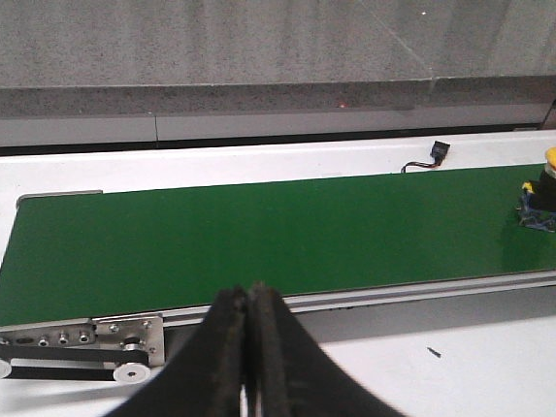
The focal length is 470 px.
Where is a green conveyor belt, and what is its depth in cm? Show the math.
Pixel: (97, 254)
Edge pixels: (3, 263), (514, 211)
Span in the image = √((514 − 3)² + (263 − 211)²) = 514 px
Real span ≈ 47.0 cm
Depth = focal length × real span / span in the image = 470 × 47.0 / 514 = 43.0 cm
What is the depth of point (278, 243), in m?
0.43
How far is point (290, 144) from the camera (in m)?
0.68
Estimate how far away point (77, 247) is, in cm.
41.1
